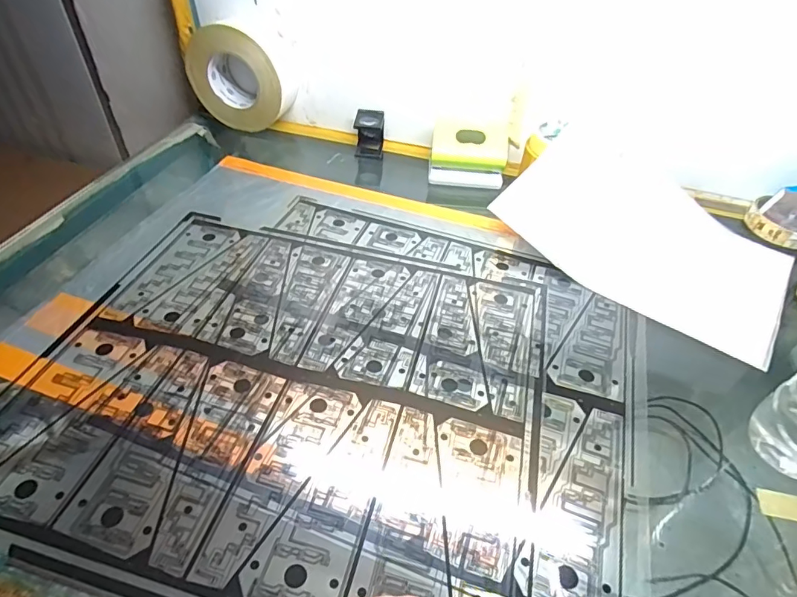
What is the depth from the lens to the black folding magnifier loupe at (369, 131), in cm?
67.7
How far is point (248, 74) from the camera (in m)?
0.64
